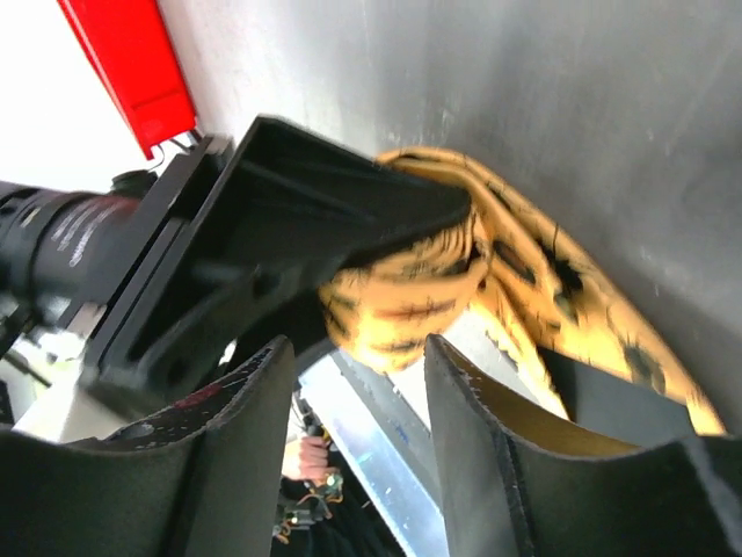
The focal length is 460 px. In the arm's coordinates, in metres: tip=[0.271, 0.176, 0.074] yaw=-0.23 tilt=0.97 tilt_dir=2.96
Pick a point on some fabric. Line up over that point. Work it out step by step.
Fabric: pixel (508, 266)
Spot straight below the gripper: (440, 296)
Offset right in the picture ≈ 0.009 m
Offset up in the picture ≈ 0.011 m
Picture right, in the arm's axes = (cos(yaw), sin(yaw)) = (cos(-0.23), sin(-0.23)) = (0.974, -0.228)
Picture up, in the arm's axes = (-sin(yaw), cos(yaw)) = (0.228, 0.974)
Move = offset right * picture right + offset up * picture up = 0.009 * (0.974, -0.228) + 0.011 * (0.228, 0.974) = (0.011, 0.009) m
Target = tip + move = (0.271, 0.176) + (0.011, 0.009) = (0.282, 0.185) m
Distance to move = sqrt(0.011^2 + 0.009^2) = 0.014 m
Lined up before the move (within 0.02 m)? 0.014 < 0.02, so yes
